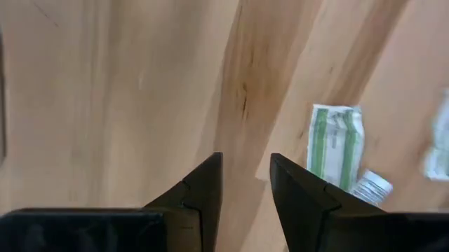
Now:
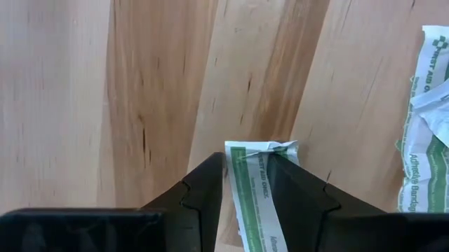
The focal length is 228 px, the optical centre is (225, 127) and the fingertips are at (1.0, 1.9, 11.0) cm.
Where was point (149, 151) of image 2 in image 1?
[247, 112]
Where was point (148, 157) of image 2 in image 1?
[245, 116]
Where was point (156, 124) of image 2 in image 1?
[256, 94]
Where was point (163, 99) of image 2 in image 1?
[264, 76]
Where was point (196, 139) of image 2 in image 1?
[284, 105]
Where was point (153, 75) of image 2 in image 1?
[260, 58]
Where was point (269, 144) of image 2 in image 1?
[342, 108]
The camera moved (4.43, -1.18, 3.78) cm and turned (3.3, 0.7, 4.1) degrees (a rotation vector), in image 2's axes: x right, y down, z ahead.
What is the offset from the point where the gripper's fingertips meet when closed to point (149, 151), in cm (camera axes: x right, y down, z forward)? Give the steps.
Match in image 1: (247, 112)
Lens distortion: small
Corrected for the turn = (247, 112) rotated by (-3.3, -0.7, -4.1) degrees = (243, 124)
Parallax in x = 243 - 149 = 94 px
Pixels from centre = 243 - 225 = 18 px
Depth = (focal length · move right - pixels from centre · move ahead) / parallax = (228 · 4.43 - 18 · 3.78) / 94 = (1010.04 - 68.04) / 94 = 942 / 94 = 10.0 cm
Right of the camera = (x - centre x) · depth / focal length = (149 - 225) · 10.0 / 228 = -3.3 cm
Down from the camera = (y - centre y) · depth / focal length = (151 - 127) · 10.0 / 228 = 1.1 cm
From the fingertips = (right, down, depth) - fingertips = (-3.3, 1.1, 10.0) - (1.0, 1.9, 11.0) = (-4.3, -0.8, -1.0) cm
Is that point where the fingertips would close? maybe
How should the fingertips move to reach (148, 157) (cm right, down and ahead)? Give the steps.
Match in image 1: (245, 116)
Lens distortion: small
Corrected for the turn = (245, 116) rotated by (-3.3, -0.7, -4.1) degrees = (242, 128)
Parallax in x = 242 - 148 = 94 px
Pixels from centre = 242 - 225 = 17 px
Depth = (focal length · move right - pixels from centre · move ahead) / parallax = (228 · 4.43 - 17 · 3.78) / 94 = (1010.04 - 64.26) / 94 = 945.78 / 94 = 10.1 cm
Right of the camera = (x - centre x) · depth / focal length = (148 - 225) · 10.1 / 228 = -3.4 cm
Down from the camera = (y - centre y) · depth / focal length = (157 - 127) · 10.1 / 228 = 1.3 cm
From the fingertips = (right, down, depth) - fingertips = (-3.4, 1.3, 10.1) - (1.0, 1.9, 11.0) = (-4.4, -0.6, -0.9) cm
Is that point where the fingertips would close? maybe
